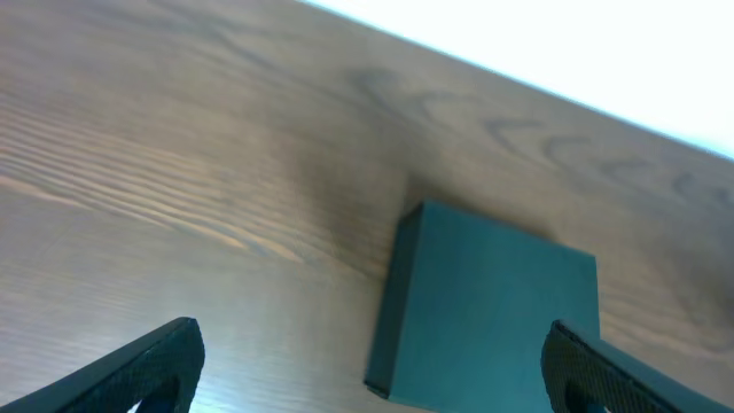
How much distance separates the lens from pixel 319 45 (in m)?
0.491

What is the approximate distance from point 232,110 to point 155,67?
0.325ft

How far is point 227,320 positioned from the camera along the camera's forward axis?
1.194ft

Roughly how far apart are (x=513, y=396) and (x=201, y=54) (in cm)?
49.3

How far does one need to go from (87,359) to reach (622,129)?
753mm

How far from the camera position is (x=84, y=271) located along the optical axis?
0.345 meters

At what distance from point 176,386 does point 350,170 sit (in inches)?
14.70

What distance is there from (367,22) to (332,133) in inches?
7.47

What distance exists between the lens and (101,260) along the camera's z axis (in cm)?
35.1

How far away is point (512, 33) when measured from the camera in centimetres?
50.8

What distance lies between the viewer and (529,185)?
20.05 inches

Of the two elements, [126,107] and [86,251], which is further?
[126,107]

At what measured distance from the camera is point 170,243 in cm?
37.2

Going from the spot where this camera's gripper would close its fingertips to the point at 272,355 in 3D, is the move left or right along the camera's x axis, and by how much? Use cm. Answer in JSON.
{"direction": "left", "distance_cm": 9.5}

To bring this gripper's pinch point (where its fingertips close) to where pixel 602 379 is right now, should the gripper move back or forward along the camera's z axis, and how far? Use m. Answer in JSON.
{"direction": "back", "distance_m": 0.024}

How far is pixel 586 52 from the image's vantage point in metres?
0.512

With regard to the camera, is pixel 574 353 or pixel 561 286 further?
pixel 561 286

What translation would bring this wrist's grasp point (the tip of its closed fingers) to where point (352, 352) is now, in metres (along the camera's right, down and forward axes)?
(-0.017, 0.117, 0.289)

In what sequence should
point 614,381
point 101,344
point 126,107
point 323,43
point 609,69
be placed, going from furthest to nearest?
point 609,69 → point 323,43 → point 126,107 → point 101,344 → point 614,381

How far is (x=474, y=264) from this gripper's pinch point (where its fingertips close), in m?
0.278

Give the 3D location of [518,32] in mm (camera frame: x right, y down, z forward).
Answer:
(203, -237, 504)

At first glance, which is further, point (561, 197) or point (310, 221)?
point (561, 197)

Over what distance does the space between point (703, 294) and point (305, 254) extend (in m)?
0.569

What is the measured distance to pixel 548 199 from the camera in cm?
51.0

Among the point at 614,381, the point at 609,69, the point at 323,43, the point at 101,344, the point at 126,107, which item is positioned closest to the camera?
the point at 614,381

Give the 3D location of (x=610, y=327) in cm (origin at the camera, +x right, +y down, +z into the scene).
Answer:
(30.9, 15.5, 47.3)

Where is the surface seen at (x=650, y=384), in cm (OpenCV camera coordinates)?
(4.7, 3.0, 6.2)
